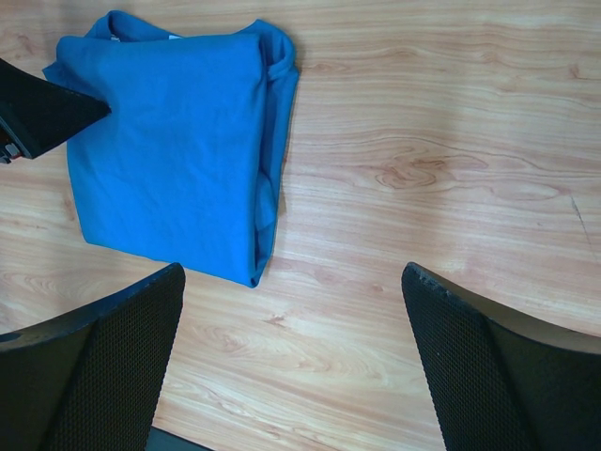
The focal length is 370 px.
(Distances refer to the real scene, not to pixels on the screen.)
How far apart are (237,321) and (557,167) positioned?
31.5 centimetres

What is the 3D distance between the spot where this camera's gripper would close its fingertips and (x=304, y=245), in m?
0.188

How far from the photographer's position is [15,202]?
46.2cm

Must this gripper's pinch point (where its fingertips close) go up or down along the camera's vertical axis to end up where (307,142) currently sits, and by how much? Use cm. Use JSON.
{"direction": "up", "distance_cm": 9.0}

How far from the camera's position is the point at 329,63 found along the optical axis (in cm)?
28.9

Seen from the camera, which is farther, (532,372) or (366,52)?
(366,52)

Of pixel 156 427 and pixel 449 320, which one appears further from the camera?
pixel 156 427

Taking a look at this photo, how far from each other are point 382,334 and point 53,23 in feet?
1.485

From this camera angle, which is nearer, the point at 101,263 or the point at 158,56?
the point at 158,56

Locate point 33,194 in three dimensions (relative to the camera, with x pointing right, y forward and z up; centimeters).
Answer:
(-32.6, 44.6, 3.7)

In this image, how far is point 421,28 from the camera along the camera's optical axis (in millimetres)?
261

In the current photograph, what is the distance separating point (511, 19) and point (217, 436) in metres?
0.506

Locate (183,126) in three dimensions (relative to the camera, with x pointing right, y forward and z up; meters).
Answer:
(-0.097, 0.311, 0.084)

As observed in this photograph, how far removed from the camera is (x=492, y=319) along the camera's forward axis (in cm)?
8.7

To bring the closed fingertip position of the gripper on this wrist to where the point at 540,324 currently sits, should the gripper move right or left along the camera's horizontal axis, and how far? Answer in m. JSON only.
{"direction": "right", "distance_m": 0.059}

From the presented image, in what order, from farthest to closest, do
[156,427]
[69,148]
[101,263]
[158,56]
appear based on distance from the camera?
[156,427], [101,263], [69,148], [158,56]

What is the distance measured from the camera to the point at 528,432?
71 mm

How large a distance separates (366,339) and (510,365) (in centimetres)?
27.5

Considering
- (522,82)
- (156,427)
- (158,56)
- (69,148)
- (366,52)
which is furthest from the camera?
(156,427)

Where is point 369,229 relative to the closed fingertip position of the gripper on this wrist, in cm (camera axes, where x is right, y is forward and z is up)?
(6.4, 16.3, 1.5)

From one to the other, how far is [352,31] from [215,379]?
0.381 metres

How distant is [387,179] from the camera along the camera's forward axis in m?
0.297

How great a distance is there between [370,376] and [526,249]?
0.589ft

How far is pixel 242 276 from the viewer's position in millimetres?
334

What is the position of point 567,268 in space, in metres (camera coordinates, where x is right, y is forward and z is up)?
(0.202, 0.267, -0.033)

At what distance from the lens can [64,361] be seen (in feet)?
0.238

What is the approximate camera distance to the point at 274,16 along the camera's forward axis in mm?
294
